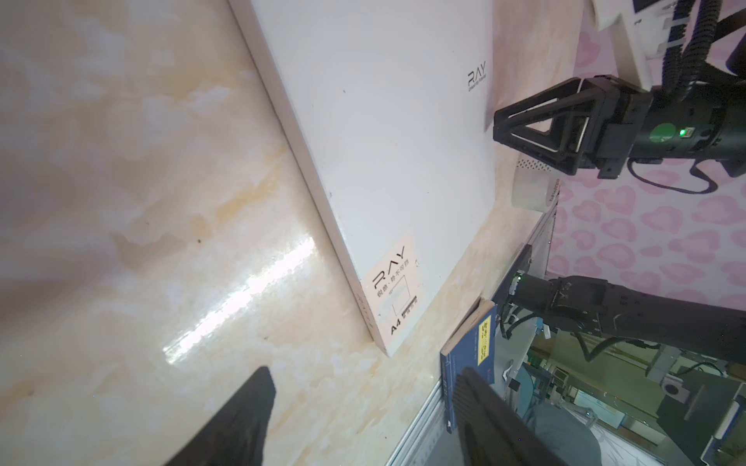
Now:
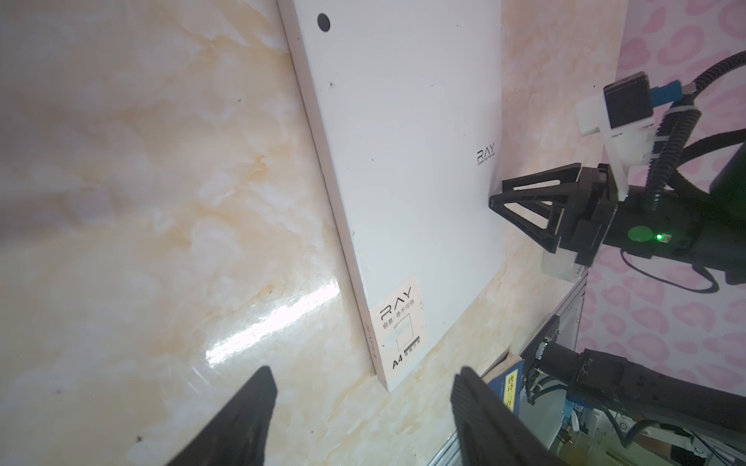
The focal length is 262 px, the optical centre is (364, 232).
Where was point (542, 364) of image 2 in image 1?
[515, 299]
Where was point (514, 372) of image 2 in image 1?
[487, 319]
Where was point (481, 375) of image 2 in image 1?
[453, 332]
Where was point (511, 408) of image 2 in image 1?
[486, 351]
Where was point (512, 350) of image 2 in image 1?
[484, 295]
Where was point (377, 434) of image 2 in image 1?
[330, 448]
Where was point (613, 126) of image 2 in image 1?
moved
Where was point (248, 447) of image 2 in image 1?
on the gripper
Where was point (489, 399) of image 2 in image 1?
on the gripper
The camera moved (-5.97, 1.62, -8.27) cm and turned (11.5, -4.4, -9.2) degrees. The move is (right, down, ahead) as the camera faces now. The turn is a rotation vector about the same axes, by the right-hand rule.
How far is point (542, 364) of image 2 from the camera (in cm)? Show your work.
In image 1: (515, 299)
Lens distortion: small, but non-square pixels can throw off triangulation
Depth by eye ≈ 52.6 cm
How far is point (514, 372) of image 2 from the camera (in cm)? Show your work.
In image 1: (487, 319)
Lens distortion: small, but non-square pixels can throw off triangulation
Depth by eye ≈ 44.6 cm
